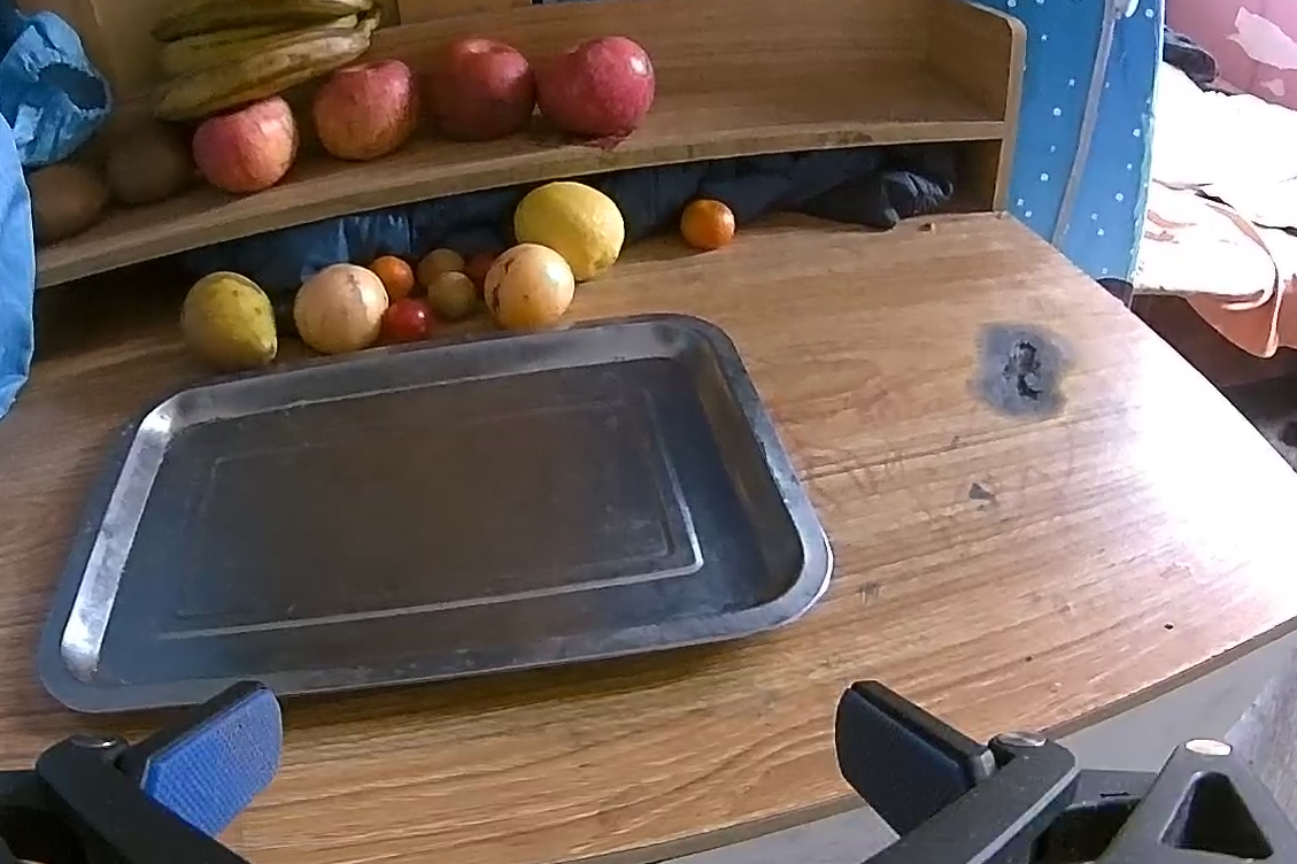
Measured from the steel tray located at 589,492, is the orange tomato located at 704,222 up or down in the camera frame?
up
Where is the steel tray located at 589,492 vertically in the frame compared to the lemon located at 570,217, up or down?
down
